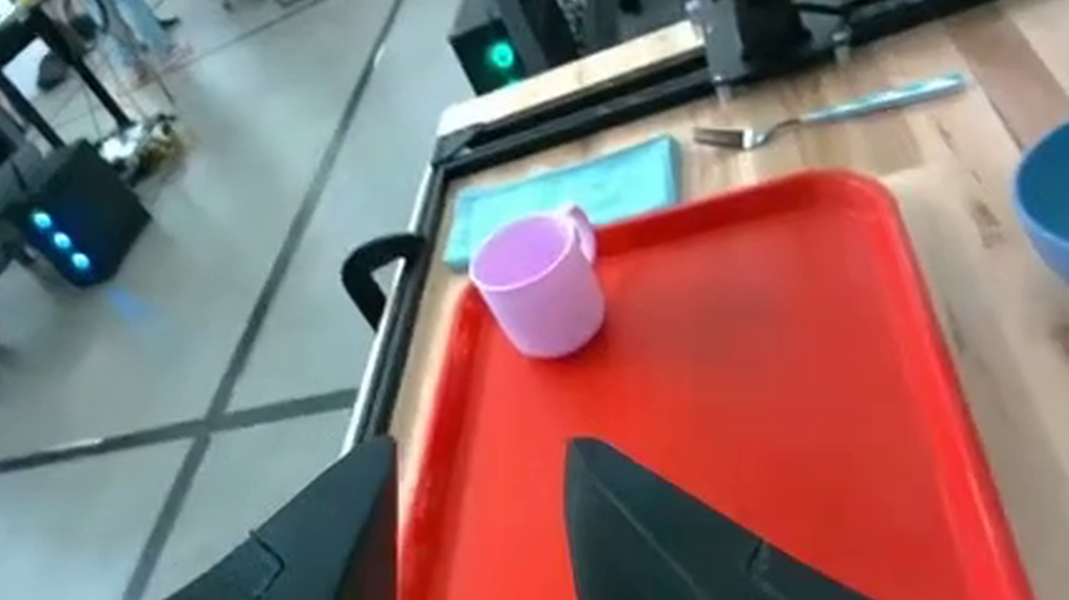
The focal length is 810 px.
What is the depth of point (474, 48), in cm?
213.2
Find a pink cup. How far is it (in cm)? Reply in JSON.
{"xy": [539, 285], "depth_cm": 59.3}
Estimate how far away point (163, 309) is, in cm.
314.9
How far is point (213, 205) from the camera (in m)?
3.63
